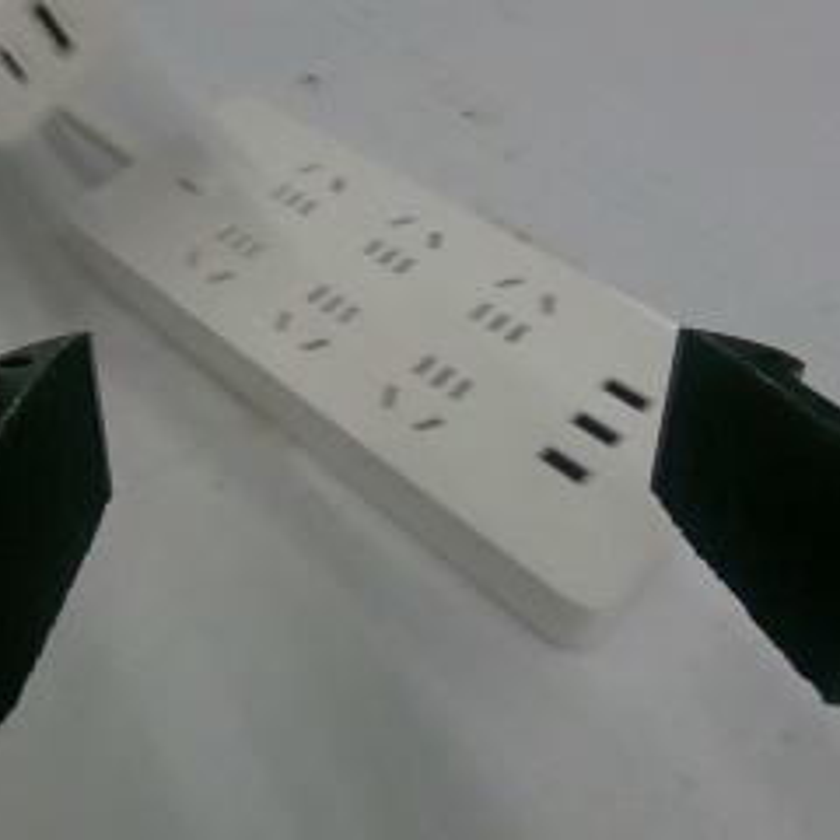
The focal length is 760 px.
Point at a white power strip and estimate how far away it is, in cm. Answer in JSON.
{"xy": [453, 365], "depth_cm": 21.0}
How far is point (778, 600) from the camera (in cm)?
8.9
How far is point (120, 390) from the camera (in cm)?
25.2
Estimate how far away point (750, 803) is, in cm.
17.2
